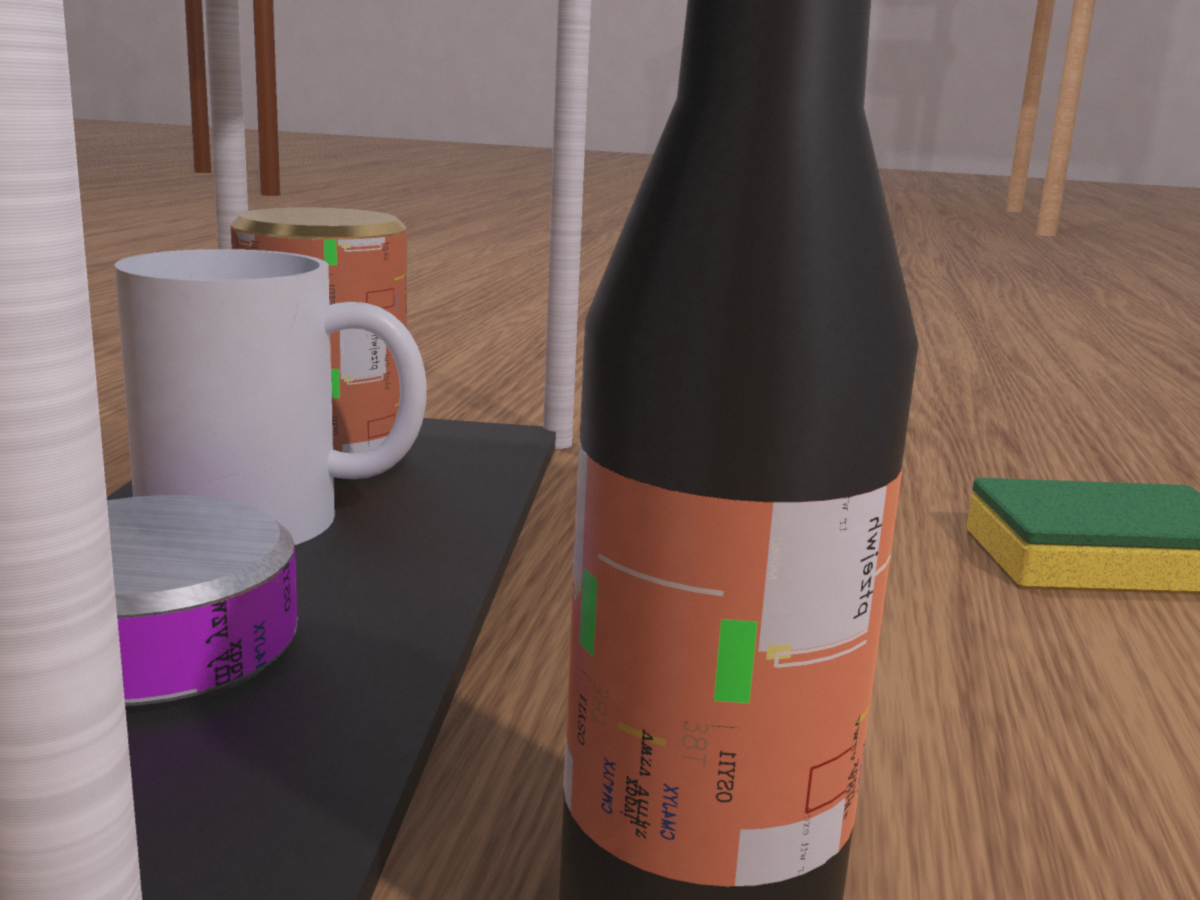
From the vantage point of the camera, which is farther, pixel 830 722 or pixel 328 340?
pixel 328 340

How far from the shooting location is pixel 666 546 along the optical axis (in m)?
0.193

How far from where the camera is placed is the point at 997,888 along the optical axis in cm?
27.4

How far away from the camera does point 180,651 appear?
1.014ft

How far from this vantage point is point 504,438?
56.9cm

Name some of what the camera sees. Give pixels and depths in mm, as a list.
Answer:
- sponge [1090,533]: 437 mm

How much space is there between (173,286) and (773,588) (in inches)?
10.70

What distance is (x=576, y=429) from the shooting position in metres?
0.621

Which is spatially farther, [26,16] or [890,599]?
[890,599]

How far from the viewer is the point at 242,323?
393 millimetres

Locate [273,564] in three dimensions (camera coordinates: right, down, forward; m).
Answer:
(-0.095, 0.033, 0.332)

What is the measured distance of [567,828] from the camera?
23.2 centimetres

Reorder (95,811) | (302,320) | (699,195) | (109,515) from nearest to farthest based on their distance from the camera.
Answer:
1. (95,811)
2. (699,195)
3. (109,515)
4. (302,320)

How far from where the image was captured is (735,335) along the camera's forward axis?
0.180m

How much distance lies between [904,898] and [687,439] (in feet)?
0.482

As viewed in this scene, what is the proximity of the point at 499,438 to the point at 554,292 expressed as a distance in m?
0.077

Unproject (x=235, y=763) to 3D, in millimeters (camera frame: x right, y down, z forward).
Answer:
(-93, 80, 292)

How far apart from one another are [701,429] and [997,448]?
1.589 ft
